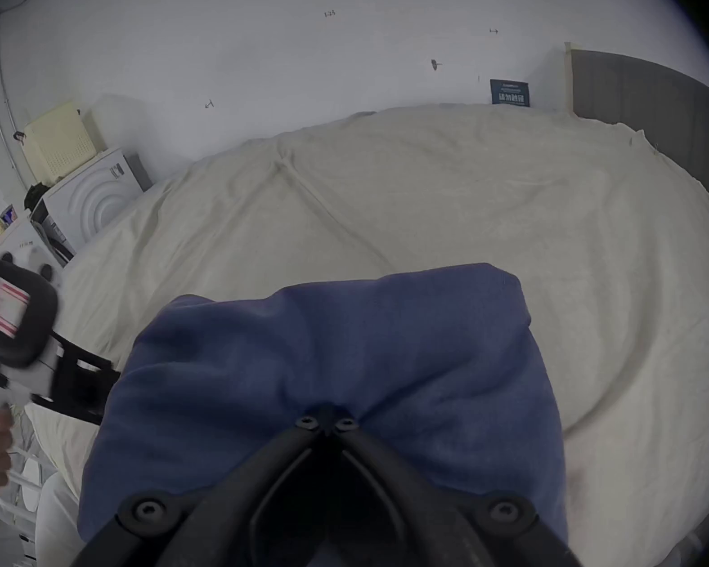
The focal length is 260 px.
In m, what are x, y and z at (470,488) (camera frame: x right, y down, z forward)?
(0.050, 0.082, 0.076)

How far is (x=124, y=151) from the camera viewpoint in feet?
3.23

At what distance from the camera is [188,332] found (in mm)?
121

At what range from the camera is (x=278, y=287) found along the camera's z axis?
0.20 meters

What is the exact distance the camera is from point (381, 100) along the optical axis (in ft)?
2.78

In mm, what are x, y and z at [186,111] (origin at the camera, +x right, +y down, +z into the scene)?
(-781, -857, 878)

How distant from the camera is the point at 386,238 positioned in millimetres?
219

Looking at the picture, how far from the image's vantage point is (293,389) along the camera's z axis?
0.11 metres

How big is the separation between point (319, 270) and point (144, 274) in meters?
0.26

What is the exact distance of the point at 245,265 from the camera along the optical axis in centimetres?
23.1

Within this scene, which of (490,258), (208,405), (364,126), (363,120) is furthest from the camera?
(363,120)

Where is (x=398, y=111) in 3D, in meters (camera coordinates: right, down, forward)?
(0.163, -0.585, 0.744)

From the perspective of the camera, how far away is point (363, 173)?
33.0cm

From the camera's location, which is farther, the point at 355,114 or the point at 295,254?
the point at 355,114

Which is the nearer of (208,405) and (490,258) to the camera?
(208,405)

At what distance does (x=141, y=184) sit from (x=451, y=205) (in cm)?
177.0

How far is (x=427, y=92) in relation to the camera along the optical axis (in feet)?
2.63

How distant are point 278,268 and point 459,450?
19.1 cm

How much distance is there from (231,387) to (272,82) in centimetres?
116.1

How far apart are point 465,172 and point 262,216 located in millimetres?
260

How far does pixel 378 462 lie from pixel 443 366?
0.06 meters

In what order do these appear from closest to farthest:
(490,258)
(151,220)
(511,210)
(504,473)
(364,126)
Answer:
(504,473), (490,258), (511,210), (151,220), (364,126)
